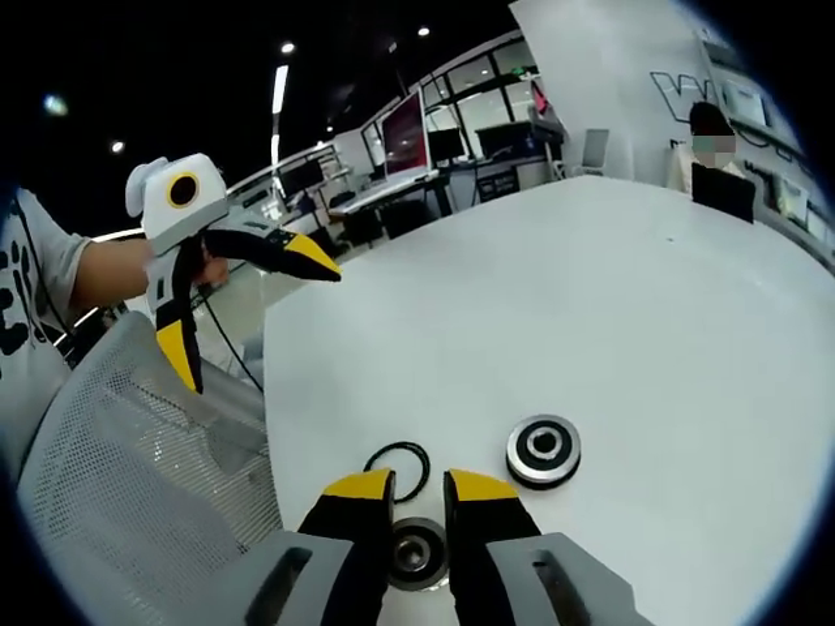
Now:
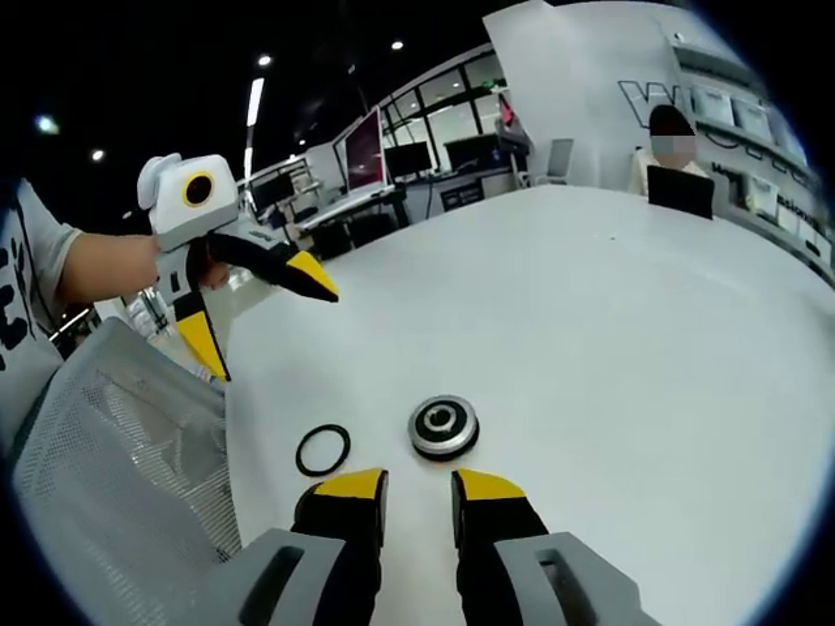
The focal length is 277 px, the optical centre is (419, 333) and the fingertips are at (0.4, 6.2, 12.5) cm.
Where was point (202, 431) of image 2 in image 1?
[231, 428]
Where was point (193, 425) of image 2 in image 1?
[221, 424]
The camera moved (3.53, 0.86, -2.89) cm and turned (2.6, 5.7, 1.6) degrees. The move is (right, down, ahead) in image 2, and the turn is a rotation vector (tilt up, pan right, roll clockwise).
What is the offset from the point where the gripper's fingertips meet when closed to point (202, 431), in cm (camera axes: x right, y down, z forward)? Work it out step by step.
Same point in image 1: (231, 428)
Lens distortion: too large to triangulate
Depth by eye ≈ 21.1 cm
Right of the camera ≈ -22.9 cm
Down from the camera ≈ 10.3 cm
Offset = (right, down, depth) − fingertips = (-22.9, 10.3, 21.1) − (0.4, 6.2, 12.5) = (-23.3, 4.1, 8.6) cm
Would the fingertips close on that exact spot? no
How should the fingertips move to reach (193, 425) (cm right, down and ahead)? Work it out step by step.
Same point in image 1: (221, 424)
Lens distortion: too large to triangulate
Depth by eye ≈ 20.5 cm
Right of the camera ≈ -23.7 cm
Down from the camera ≈ 9.7 cm
Offset = (right, down, depth) − fingertips = (-23.7, 9.7, 20.5) − (0.4, 6.2, 12.5) = (-24.1, 3.5, 8.0) cm
Would the fingertips close on that exact spot? no
